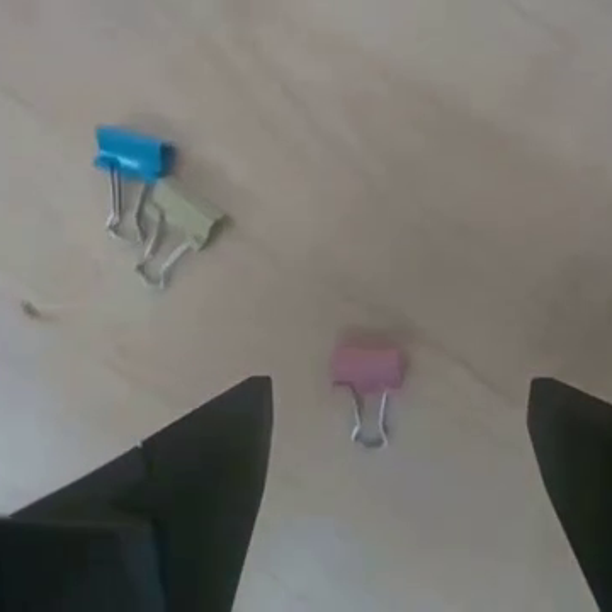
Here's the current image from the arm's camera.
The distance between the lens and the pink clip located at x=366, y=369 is 5 in.
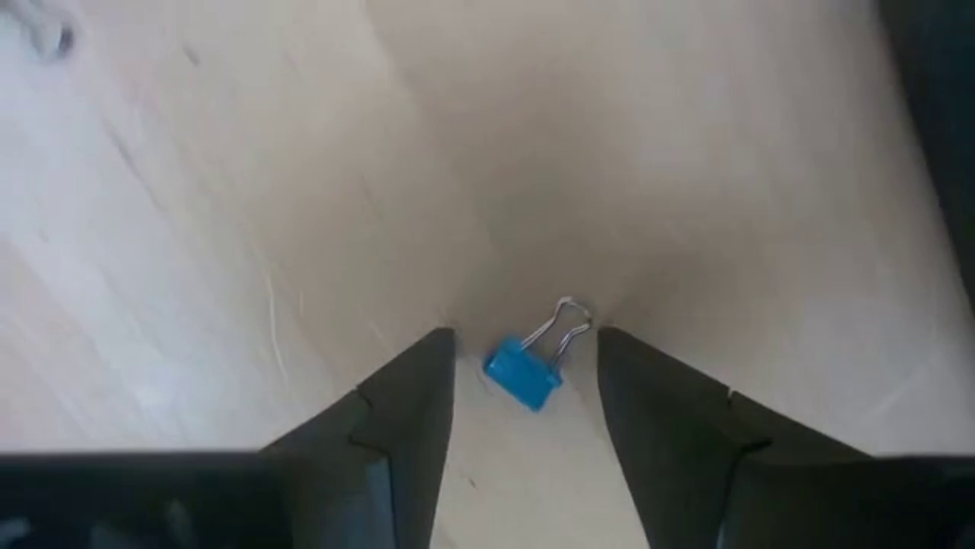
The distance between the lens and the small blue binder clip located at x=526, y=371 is 4 in.
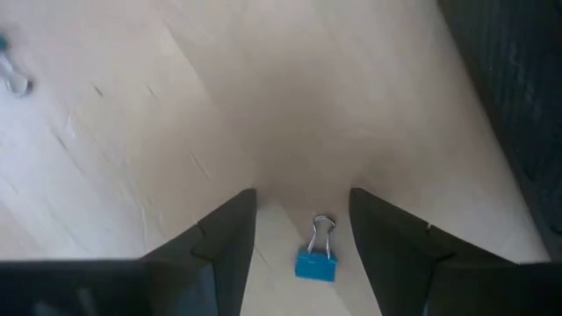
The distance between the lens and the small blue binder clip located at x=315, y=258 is 4 in.
